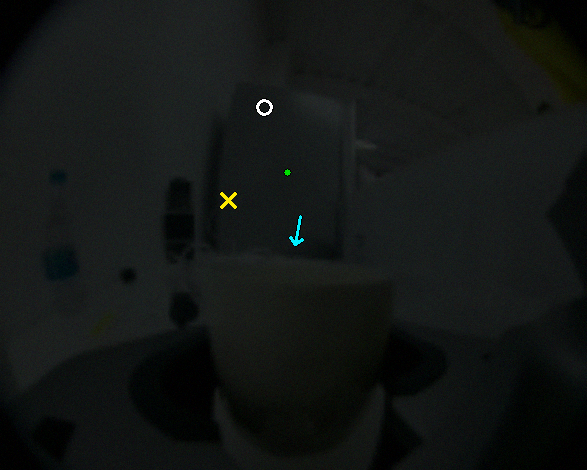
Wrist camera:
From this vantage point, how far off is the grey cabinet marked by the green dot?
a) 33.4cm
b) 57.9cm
b
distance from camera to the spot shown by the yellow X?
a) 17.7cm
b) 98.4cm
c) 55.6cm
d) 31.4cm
c
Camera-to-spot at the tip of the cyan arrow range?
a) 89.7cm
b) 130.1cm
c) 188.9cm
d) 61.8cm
d
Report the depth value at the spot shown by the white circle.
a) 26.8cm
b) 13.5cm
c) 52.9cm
c
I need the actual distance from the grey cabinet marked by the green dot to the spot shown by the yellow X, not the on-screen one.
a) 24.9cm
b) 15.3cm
a
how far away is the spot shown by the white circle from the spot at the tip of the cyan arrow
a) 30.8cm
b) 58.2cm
b
